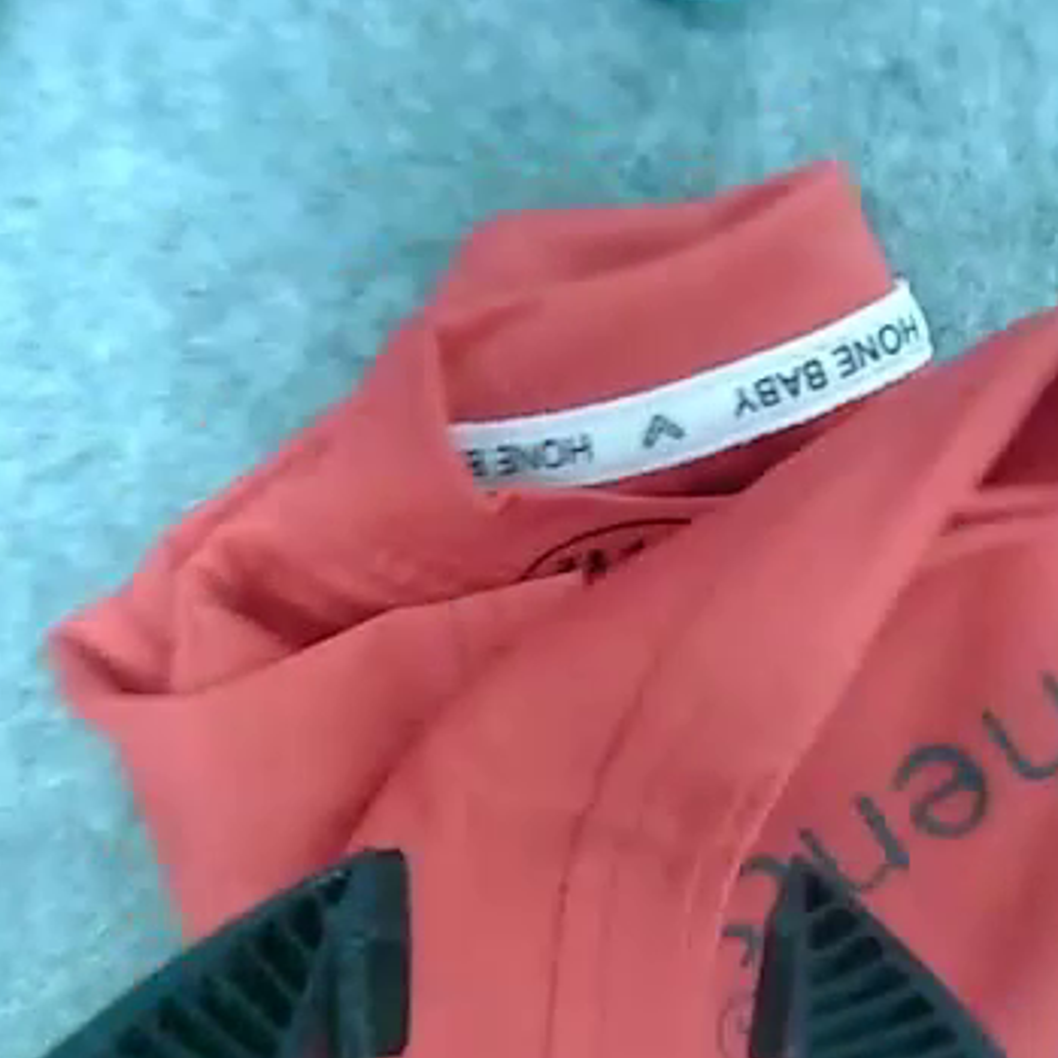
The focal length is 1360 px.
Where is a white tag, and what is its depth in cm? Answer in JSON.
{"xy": [732, 404], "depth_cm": 16.5}
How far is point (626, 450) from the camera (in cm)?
16.6
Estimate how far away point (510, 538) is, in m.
0.167
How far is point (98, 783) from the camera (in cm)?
19.7
